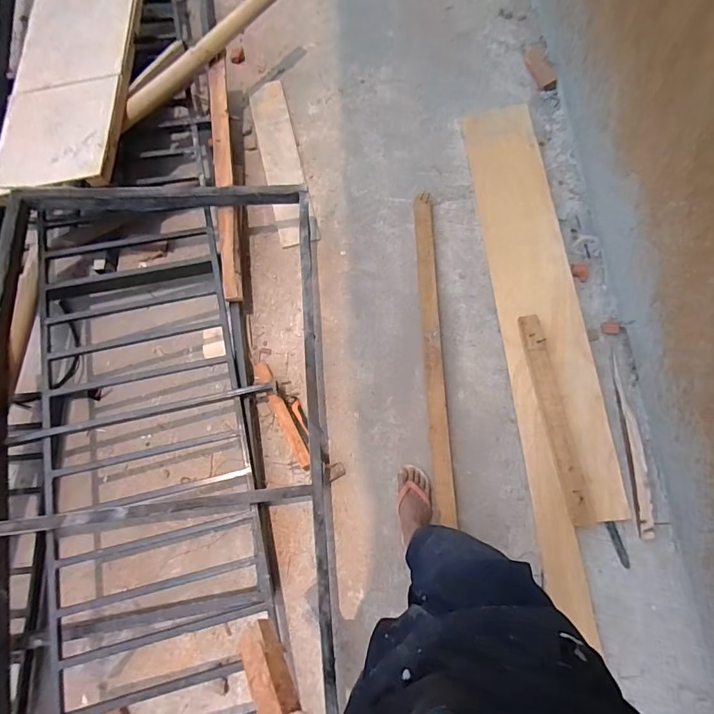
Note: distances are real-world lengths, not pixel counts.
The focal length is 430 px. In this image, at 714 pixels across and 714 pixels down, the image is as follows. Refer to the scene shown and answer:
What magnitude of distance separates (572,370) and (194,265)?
1284 millimetres

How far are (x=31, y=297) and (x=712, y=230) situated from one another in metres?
1.842

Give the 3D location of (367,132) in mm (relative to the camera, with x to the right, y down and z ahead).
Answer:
(41, -862, 1640)

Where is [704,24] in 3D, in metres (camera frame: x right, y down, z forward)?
(0.724, -0.693, 0.889)

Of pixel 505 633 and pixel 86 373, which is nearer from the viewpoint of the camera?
pixel 505 633

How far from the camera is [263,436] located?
1.337 meters

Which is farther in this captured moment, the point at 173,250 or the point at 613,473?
the point at 173,250

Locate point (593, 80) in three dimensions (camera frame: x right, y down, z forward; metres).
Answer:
(0.726, -0.847, 1.309)

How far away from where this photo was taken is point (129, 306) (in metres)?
1.459

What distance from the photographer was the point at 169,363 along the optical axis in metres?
1.426

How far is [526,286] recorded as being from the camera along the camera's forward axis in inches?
55.49

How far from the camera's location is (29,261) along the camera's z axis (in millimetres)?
1325

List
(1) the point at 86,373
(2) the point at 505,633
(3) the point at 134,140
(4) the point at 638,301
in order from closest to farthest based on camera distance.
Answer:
(2) the point at 505,633 → (4) the point at 638,301 → (1) the point at 86,373 → (3) the point at 134,140

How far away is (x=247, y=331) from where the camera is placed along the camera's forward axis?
142.3 centimetres

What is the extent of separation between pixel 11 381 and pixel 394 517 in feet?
3.947

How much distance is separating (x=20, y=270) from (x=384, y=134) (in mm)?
1309

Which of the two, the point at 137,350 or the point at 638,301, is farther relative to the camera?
the point at 137,350

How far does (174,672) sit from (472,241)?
5.134 ft

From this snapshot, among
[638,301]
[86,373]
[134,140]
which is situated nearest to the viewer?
[638,301]

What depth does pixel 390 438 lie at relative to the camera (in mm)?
1307

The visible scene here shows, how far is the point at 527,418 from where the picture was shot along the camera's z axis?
1276 mm

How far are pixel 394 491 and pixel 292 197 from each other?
0.981m

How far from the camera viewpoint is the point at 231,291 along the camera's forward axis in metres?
1.346
